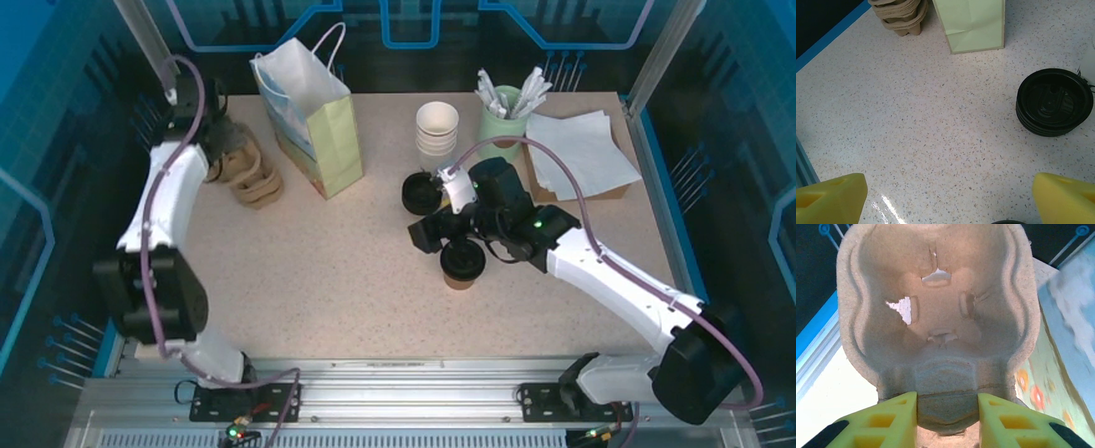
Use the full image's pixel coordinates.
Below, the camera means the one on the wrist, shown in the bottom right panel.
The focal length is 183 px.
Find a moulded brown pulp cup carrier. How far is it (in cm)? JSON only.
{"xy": [936, 317], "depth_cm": 14.3}
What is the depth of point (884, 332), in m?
0.11
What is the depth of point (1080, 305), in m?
0.16
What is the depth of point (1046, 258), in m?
0.38
